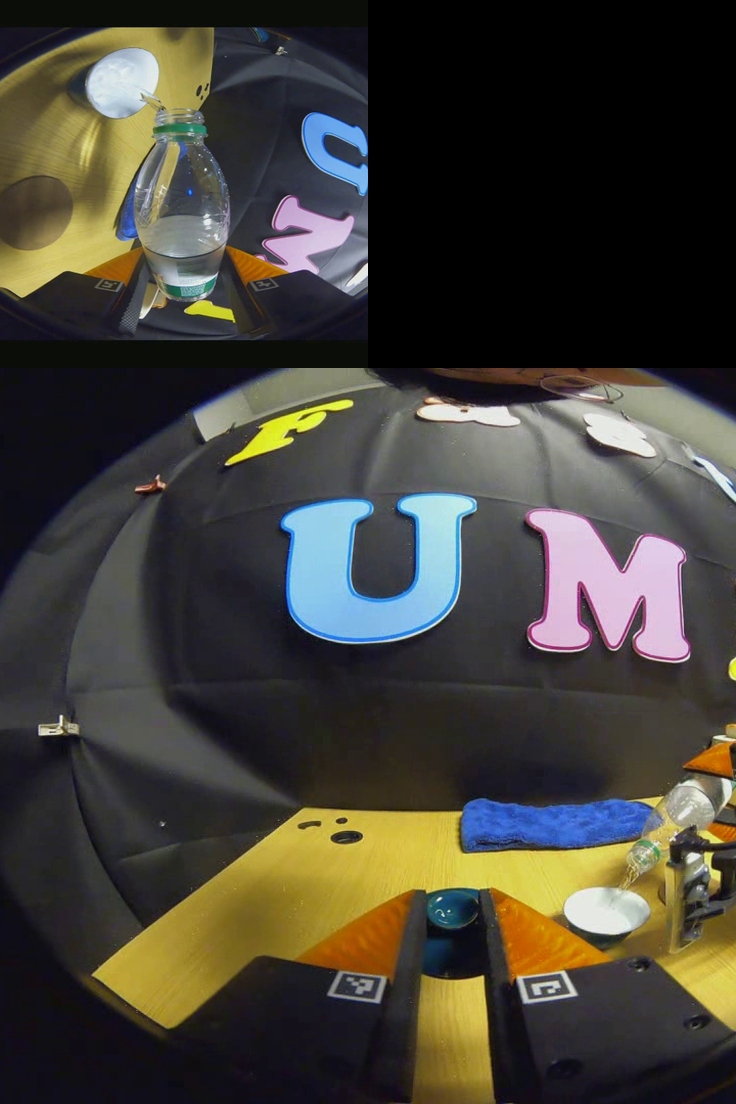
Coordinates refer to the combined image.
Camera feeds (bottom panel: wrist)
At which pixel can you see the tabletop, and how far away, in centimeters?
[283,900], 32.9 centimeters

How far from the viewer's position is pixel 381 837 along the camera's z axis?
20.33 inches

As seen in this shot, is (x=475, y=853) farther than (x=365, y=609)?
No

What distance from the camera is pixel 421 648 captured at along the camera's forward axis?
1.597 feet

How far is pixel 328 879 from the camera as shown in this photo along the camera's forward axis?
0.384m

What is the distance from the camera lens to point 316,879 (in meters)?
0.385

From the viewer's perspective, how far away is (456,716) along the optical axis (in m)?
0.513

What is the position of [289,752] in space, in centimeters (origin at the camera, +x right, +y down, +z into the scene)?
(-14.5, 3.4, 59.0)

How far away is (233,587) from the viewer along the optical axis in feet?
1.647

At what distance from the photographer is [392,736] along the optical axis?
21.57 inches

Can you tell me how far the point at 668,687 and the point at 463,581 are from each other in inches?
17.18

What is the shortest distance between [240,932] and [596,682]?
0.638m

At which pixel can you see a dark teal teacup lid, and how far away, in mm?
(452, 910), 120 mm

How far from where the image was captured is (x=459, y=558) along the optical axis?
433mm

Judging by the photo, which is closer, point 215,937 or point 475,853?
point 215,937

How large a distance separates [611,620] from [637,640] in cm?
6.5

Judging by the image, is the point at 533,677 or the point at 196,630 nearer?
the point at 533,677

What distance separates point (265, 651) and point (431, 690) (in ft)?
0.959

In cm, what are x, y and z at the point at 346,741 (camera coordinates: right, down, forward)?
(-3.7, 0.9, 56.6)
